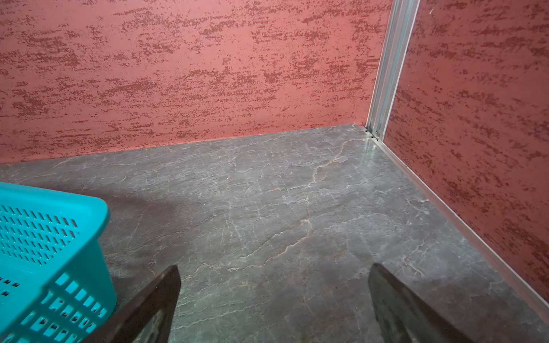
To get the tool pointing straight at the teal basket near x=58, y=295, which way do I go and by how much?
Options: right 15.0 cm, down 4.7 cm | left 15.0 cm, up 4.7 cm | left 15.0 cm, down 4.7 cm | right 15.0 cm, up 4.7 cm
=> left 15.0 cm, down 4.7 cm
What's the depth to the teal basket near x=58, y=295?
Options: 13.4 cm | 55.7 cm | 27.4 cm
=> 13.4 cm
